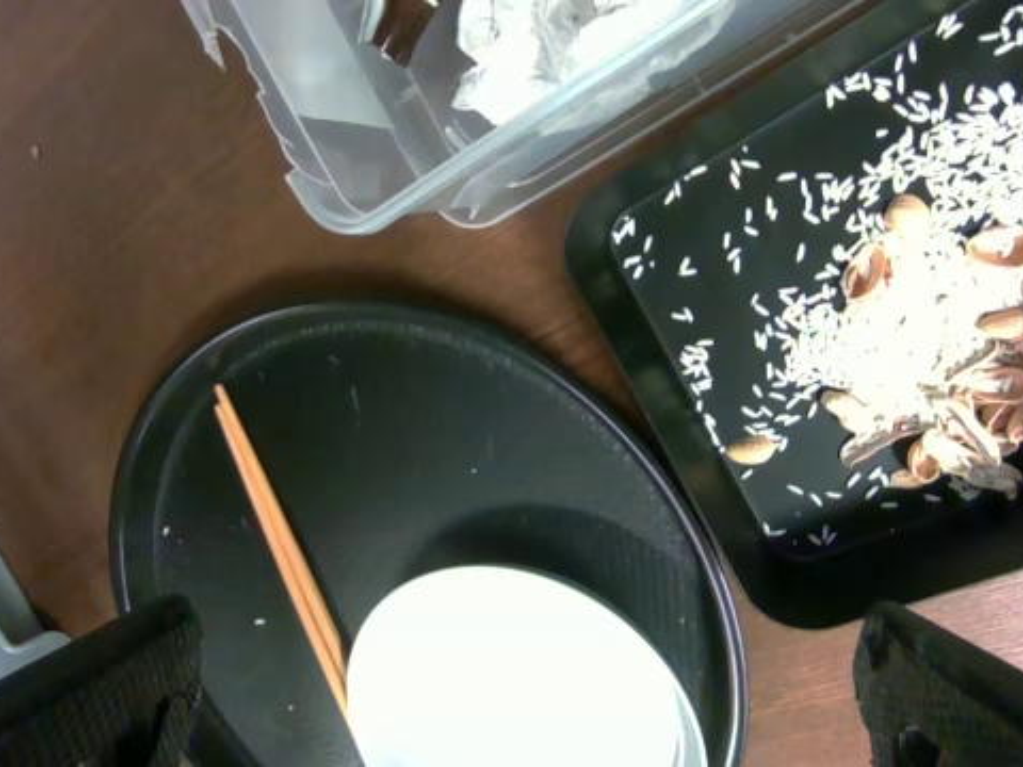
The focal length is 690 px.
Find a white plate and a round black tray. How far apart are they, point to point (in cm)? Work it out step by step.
White plate: at (504, 674), depth ≈ 34.8 cm
Round black tray: at (448, 459), depth ≈ 33.8 cm
Offset in the image plane ≈ 11.3 cm
Depth offset = 34.8 - 33.8 = 1.0 cm
Total distance = √(offset in the image plane² + depth offset²) = √(11.3² + 1.0²) = 11.3 cm
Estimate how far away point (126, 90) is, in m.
0.360
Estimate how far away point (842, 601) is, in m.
0.264
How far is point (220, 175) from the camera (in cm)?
35.2
